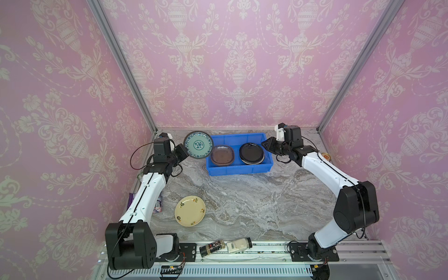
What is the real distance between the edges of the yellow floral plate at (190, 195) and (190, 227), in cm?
15.3
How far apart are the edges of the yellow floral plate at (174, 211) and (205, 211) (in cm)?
15.4
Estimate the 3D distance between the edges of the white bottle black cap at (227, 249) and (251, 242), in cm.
10.8
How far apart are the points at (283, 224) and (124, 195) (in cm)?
84.0
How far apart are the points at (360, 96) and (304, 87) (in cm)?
28.0
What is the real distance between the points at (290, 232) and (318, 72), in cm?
84.2
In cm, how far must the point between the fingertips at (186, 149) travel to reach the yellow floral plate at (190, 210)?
30.9
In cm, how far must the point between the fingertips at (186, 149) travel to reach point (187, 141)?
4.6
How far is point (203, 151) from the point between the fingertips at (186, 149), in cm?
8.3
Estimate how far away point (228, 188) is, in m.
0.952
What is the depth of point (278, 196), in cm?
92.1
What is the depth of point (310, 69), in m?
0.932
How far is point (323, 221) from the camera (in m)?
0.839
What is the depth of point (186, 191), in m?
0.940
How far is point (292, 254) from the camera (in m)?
0.744
